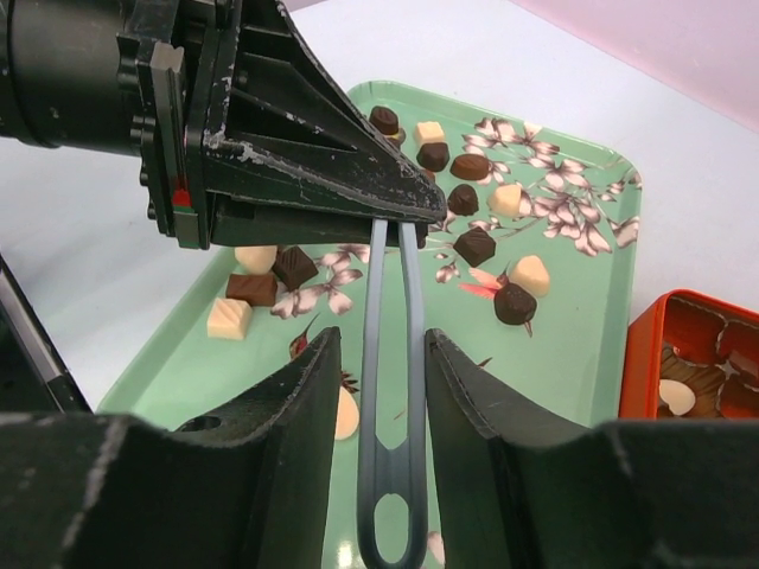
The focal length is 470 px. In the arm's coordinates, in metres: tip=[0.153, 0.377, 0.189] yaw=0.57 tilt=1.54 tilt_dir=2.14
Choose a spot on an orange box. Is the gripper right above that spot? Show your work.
Orange box: pixel (696, 340)
Spot straight below the gripper: (380, 339)
Error right in the picture ~ 0.234 m
Error up in the picture ~ 0.094 m
Picture right, in the arm's axes = (cos(yaw), sin(yaw)) = (cos(0.57), sin(0.57)) = (0.842, 0.540)
Picture up, in the arm's axes = (-sin(yaw), cos(yaw)) = (-0.540, 0.842)
Move = error right * picture right + error up * picture up = 0.234 * (0.842, 0.540) + 0.094 * (-0.540, 0.842) = (0.146, 0.206) m
New position = tip + move = (0.153, 0.377) + (0.146, 0.206) = (0.299, 0.583) m
Distance to move = sqrt(0.146**2 + 0.206**2) = 0.252 m
Lined up (within 0.02 m)? 0.252 >= 0.02, so no
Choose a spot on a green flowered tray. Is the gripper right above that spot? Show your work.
Green flowered tray: pixel (581, 190)
Spot straight below the gripper: (380, 339)
Error right in the picture ~ 0.198 m
Error up in the picture ~ 0.271 m
Picture right, in the arm's axes = (cos(yaw), sin(yaw)) = (cos(0.57), sin(0.57)) = (0.842, 0.540)
Picture up, in the arm's axes = (-sin(yaw), cos(yaw)) = (-0.540, 0.842)
Move = error right * picture right + error up * picture up = 0.198 * (0.842, 0.540) + 0.271 * (-0.540, 0.842) = (0.020, 0.335) m
New position = tip + move = (0.153, 0.377) + (0.020, 0.335) = (0.173, 0.712) m
Distance to move = sqrt(0.020**2 + 0.335**2) = 0.336 m
Lined up (within 0.02 m)? 0.336 >= 0.02, so no
